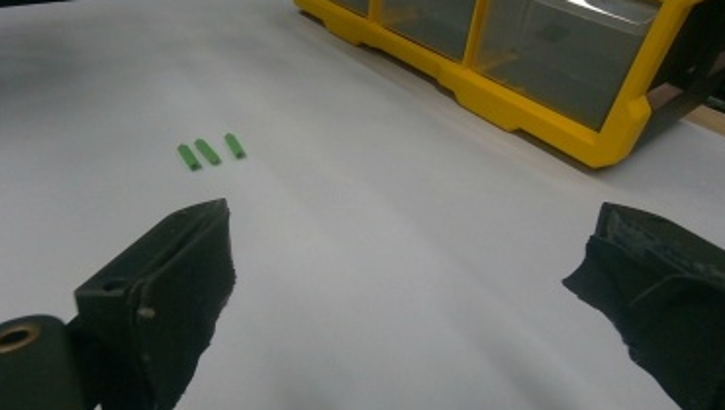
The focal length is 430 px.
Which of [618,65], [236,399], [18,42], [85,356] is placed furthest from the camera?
[18,42]

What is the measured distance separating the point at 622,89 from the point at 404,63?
0.201 metres

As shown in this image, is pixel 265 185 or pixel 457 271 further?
pixel 265 185

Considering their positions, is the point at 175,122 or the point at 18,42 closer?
the point at 175,122

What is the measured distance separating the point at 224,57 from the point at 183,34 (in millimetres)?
73

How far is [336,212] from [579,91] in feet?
0.582

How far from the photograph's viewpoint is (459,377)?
17.5 centimetres

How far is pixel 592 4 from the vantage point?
240mm

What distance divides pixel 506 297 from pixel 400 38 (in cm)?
26.5

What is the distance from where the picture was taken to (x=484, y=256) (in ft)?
0.737

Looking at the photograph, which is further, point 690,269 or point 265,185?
point 265,185

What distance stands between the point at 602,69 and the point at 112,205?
29.9cm

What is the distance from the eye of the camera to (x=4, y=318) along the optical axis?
0.184 metres

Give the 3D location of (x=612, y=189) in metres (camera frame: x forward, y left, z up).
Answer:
(0.273, -0.162, 0.010)

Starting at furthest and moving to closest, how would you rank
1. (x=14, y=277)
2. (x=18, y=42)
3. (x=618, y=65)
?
(x=18, y=42) → (x=618, y=65) → (x=14, y=277)

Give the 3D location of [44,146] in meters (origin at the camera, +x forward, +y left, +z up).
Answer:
(0.276, 0.208, 0.038)

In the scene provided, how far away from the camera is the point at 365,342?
0.185 metres

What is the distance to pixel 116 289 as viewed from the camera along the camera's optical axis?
6.3 centimetres

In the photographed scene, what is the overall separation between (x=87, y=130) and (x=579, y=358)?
32.6 centimetres

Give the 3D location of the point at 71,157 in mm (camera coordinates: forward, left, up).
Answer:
(268, 184, 30)

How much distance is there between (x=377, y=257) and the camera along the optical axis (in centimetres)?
22.0

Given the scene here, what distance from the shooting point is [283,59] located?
0.392m

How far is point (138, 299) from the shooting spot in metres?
0.062
